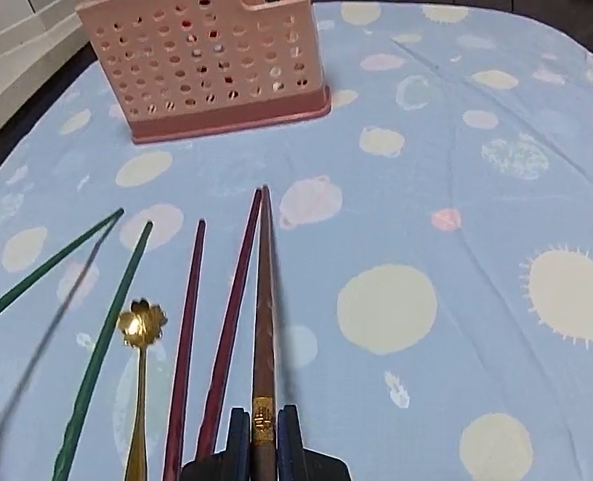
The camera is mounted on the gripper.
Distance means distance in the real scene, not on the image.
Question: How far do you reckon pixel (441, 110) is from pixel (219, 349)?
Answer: 261 mm

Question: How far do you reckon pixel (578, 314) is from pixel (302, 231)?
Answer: 165 mm

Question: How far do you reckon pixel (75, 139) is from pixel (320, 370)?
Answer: 382 mm

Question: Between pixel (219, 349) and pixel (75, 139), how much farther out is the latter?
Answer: 216 mm

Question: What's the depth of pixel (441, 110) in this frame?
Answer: 349 mm

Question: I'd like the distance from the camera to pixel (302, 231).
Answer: 272 mm

